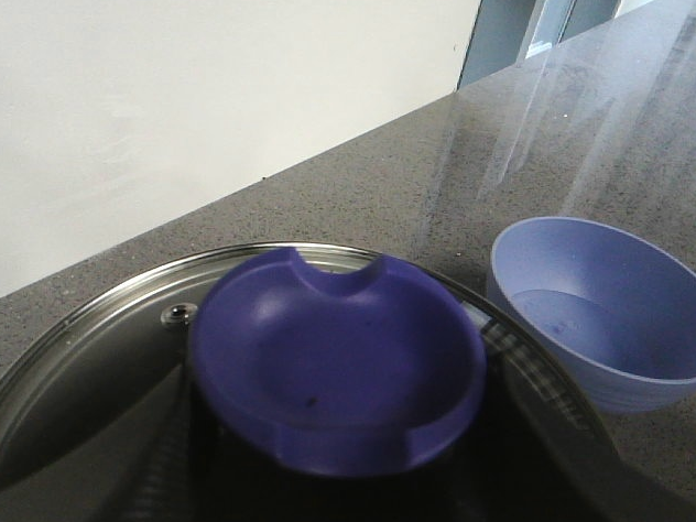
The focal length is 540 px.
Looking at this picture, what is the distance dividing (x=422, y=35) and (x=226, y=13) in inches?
11.42

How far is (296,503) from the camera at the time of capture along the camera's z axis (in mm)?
99

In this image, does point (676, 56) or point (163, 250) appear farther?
point (676, 56)

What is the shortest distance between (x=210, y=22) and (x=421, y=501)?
1.144ft

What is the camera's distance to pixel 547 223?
1.281ft

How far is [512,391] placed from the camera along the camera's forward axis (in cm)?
9.7

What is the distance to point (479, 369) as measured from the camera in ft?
0.359

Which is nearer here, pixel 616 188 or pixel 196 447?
pixel 196 447

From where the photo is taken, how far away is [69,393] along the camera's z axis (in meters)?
0.155

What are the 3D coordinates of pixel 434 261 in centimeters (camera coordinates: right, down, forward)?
(7.2, 0.0, 45.1)

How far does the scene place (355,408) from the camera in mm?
109

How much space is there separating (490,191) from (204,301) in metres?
0.475

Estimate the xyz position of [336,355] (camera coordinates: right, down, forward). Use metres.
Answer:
(-0.003, 0.020, 0.118)

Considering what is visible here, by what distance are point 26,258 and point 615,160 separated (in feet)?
2.010

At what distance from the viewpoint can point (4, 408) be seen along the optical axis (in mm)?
147

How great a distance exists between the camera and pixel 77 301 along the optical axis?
362 millimetres

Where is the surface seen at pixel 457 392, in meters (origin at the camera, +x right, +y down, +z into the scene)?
(0.021, 0.026, 0.108)

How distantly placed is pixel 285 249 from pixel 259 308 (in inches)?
0.75

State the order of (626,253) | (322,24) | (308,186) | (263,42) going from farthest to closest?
1. (308,186)
2. (322,24)
3. (263,42)
4. (626,253)

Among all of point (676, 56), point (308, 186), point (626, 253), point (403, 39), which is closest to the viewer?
point (626, 253)

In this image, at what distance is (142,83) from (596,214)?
0.436m

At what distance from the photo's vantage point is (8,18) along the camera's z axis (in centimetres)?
27.2

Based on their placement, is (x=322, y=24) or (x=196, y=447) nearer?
(x=196, y=447)
